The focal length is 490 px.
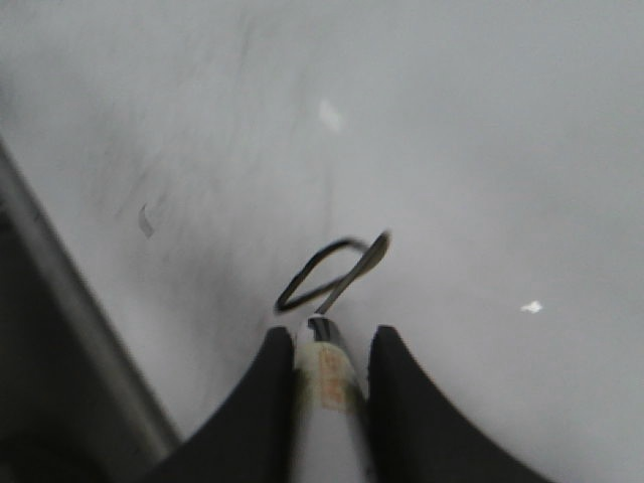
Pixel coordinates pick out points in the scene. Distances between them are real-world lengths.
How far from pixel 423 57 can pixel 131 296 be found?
16.4 centimetres

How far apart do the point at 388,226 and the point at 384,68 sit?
0.058 meters

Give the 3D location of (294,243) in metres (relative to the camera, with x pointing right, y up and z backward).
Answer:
(-0.012, -0.005, -0.193)

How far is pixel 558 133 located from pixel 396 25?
0.070 meters

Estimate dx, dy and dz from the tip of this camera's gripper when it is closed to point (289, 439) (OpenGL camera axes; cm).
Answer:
(-0.7, -0.4, 3.3)

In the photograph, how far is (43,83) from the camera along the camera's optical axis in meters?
0.270

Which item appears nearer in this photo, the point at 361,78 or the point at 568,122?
the point at 568,122

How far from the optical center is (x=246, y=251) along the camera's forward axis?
20.3cm

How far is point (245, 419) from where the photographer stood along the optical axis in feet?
0.251

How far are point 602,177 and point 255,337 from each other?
5.30 inches

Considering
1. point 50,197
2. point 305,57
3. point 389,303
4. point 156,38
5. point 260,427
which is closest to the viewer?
point 260,427

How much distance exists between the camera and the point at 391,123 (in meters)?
0.178

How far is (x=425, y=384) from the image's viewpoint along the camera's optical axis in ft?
0.283

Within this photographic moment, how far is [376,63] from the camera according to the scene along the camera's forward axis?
183mm

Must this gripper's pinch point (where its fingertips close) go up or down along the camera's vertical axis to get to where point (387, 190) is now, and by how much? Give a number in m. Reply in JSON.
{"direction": "up", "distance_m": 0.046}

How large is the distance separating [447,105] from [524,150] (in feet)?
0.100

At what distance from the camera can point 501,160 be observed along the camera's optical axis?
160 millimetres

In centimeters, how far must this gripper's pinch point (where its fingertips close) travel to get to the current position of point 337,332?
5.3

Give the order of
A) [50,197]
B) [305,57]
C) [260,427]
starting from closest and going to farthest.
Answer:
[260,427]
[305,57]
[50,197]

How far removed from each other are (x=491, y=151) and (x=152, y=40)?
0.168 m

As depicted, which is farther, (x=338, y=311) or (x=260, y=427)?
(x=338, y=311)

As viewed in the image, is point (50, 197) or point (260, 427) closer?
point (260, 427)

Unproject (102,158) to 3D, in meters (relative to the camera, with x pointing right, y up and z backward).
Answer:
(-0.110, 0.036, -0.244)

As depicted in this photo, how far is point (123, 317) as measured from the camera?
0.755 ft

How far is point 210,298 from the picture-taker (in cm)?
20.9

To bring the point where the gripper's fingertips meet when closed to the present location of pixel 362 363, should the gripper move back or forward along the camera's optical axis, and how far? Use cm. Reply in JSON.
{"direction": "back", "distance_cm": 2.4}

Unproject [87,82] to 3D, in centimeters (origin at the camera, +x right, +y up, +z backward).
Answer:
(-12.2, 7.6, -25.4)
